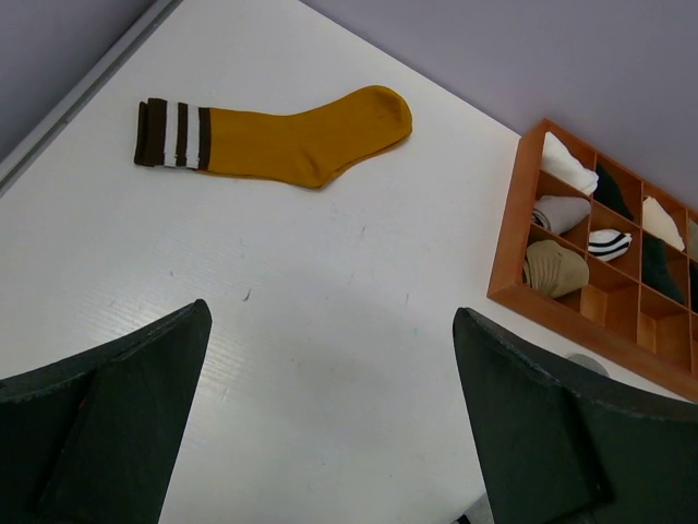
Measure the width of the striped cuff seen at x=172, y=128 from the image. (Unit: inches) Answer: 2.6 inches
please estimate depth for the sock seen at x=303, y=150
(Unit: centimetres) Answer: 46.5 centimetres
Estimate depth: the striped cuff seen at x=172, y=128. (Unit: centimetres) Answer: 41.9 centimetres
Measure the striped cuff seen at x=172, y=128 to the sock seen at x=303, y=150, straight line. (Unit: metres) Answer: 0.133 metres
